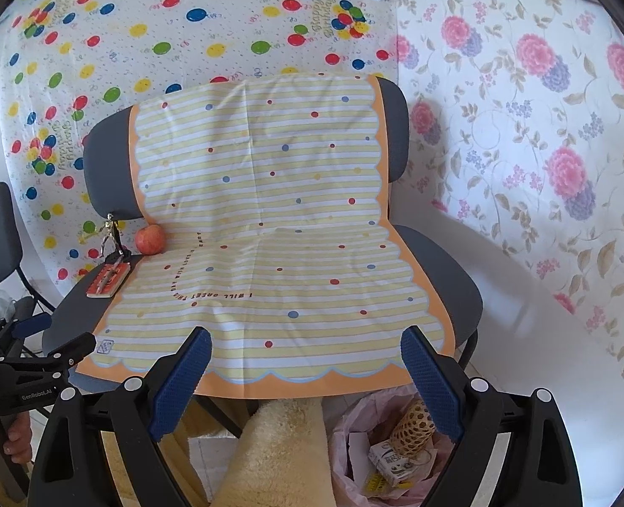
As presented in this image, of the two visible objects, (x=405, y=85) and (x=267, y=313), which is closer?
(x=267, y=313)

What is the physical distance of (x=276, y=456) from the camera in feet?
0.881

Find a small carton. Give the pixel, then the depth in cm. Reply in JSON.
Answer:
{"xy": [391, 462], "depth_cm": 37.9}

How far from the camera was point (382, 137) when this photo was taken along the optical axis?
0.521 m

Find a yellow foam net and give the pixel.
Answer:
(412,431)

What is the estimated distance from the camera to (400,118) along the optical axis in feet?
1.681

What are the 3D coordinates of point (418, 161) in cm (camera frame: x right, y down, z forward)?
(36.2, -31.4, 79.6)

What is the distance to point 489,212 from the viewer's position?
1.900ft

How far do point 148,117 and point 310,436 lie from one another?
694mm

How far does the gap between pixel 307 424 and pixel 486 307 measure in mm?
625

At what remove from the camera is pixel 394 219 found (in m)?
1.013

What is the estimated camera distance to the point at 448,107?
0.593 meters

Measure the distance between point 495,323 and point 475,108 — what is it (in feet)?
1.998

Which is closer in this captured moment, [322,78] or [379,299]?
[379,299]

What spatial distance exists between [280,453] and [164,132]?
62.7cm

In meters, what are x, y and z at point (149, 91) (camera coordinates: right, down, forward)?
(-0.427, -0.434, 0.490)

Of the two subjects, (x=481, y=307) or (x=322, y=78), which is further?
(x=322, y=78)

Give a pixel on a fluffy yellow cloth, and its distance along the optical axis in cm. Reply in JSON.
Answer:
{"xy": [277, 458], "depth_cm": 26.6}

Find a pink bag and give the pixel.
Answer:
(344, 441)

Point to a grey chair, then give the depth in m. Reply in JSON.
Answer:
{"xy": [450, 268], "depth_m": 0.426}

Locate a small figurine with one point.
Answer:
[110,236]

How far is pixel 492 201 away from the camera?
21.95 inches

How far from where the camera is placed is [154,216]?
1.746ft
